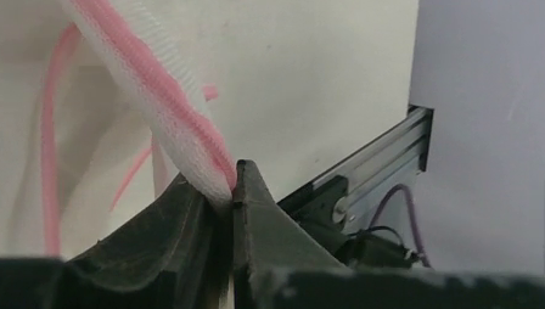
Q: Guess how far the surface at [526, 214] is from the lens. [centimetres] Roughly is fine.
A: 68 cm
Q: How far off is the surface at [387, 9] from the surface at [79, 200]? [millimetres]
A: 374 mm
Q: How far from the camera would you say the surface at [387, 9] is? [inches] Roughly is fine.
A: 21 in
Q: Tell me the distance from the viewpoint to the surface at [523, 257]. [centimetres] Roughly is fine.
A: 70 cm
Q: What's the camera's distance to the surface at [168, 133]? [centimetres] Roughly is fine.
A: 12 cm
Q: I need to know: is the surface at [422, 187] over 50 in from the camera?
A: Nope
